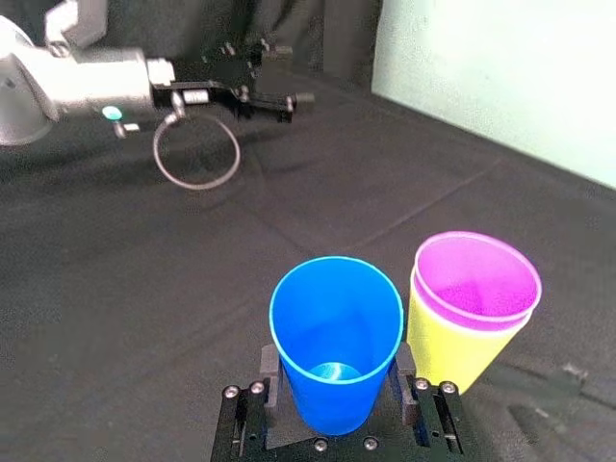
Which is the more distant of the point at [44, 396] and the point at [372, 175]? The more distant is the point at [372, 175].
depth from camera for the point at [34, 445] About 0.221 m from the camera.
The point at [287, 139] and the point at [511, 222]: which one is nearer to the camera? The point at [511, 222] is the nearer one.
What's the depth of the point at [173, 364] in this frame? Roughly 0.262 m.
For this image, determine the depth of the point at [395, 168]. The depth is 0.465 m.
